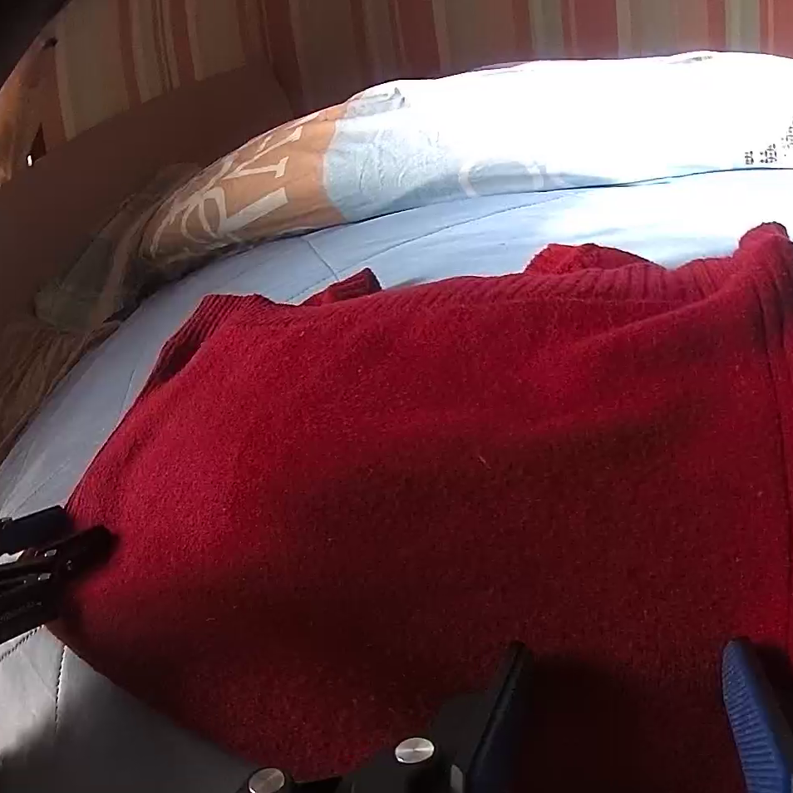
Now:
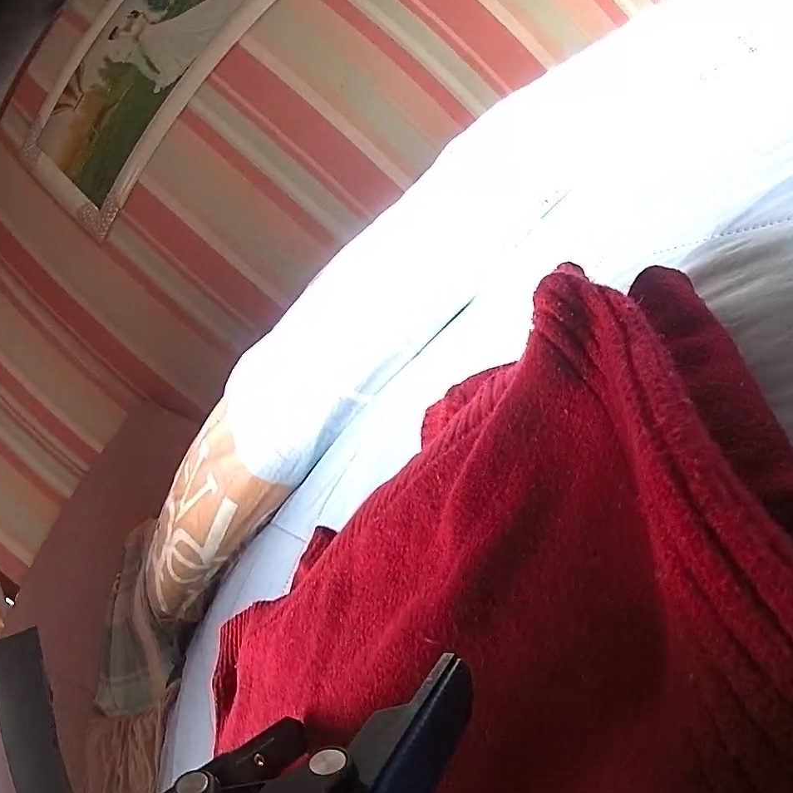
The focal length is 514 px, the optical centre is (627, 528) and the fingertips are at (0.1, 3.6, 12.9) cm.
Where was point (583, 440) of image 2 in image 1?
[740, 401]
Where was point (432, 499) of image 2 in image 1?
[536, 330]
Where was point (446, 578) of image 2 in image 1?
[535, 423]
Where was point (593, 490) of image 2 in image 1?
[734, 452]
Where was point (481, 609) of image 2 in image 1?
[556, 471]
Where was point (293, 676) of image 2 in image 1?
[269, 393]
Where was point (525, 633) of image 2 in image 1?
[593, 525]
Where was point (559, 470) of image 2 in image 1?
[704, 409]
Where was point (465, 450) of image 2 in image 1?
[609, 320]
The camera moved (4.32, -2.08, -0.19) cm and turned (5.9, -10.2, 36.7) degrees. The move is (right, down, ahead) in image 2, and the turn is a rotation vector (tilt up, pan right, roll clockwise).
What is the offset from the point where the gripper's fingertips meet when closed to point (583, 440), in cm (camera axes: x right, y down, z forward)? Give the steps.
Match in image 1: (740, 401)
Lens distortion: small
Corrected for the turn = (740, 401) rotated by (-5.9, 10.2, -36.7) degrees = (744, 378)
Shift in x = 744 - 583 = 161 px
Pixels from centre = 744 - 627 = 117 px
Depth = (focal length * move right - pixels from centre * move ahead) / shift = (514 * 4.32 - 117 * (-0.19)) / 161 = (2220.48 - (-22.23)) / 161 = 2242.71 / 161 = 13.9 cm
Right of the camera = (x - centre x) * depth / focal length = (583 - 627) * 13.9 / 514 = -1.2 cm
Down from the camera = (y - centre y) * depth / focal length = (440 - 528) * 13.9 / 514 = -2.4 cm
Offset = (right, down, depth) - fingertips = (-1.2, -2.4, 13.9) - (0.1, 3.6, 12.9) = (-1.3, -6.0, 1.0) cm
Between the fingers? no
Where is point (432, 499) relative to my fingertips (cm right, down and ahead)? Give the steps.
Match in image 1: (536, 330)
Lens distortion: small
Corrected for the turn = (536, 330) rotated by (-5.9, 10.2, -36.7) degrees = (546, 450)
Shift in x = 546 - 432 = 114 px
Pixels from centre = 546 - 627 = -81 px
Depth = (focal length * move right - pixels from centre * move ahead) / shift = (514 * 4.32 - (-81) * (-0.19)) / 114 = (2220.48 - 15.39) / 114 = 2205.09 / 114 = 19.3 cm
Right of the camera ~ -7.7 cm
Down from the camera ~ -1.2 cm
Offset = (right, down, depth) - fingertips = (-7.7, -1.2, 19.3) - (0.1, 3.6, 12.9) = (-7.8, -4.8, 6.4) cm
Between the fingers? no
